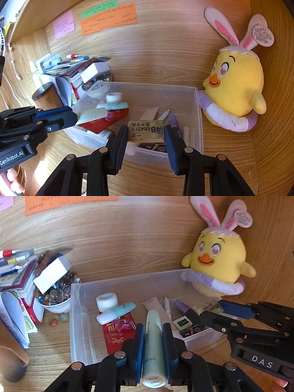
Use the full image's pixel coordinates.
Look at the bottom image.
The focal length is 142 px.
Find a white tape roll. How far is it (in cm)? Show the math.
Pixel: (107, 301)
Edges: (97, 305), (117, 297)
Span in pixels = √((117 - 97)² + (305 - 297)²) = 22 px
Actual span ≈ 3.8 cm
Depth = focal length × actual span / span in pixels = 142 × 3.8 / 22 = 24.5 cm
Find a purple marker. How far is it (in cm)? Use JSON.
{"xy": [183, 308], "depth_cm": 29.3}
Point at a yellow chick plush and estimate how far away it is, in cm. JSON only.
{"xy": [219, 263], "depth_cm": 28.8}
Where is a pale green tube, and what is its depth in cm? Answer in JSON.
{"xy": [154, 350], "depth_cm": 9.4}
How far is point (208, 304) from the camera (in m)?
0.183
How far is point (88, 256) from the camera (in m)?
0.297
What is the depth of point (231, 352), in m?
0.103
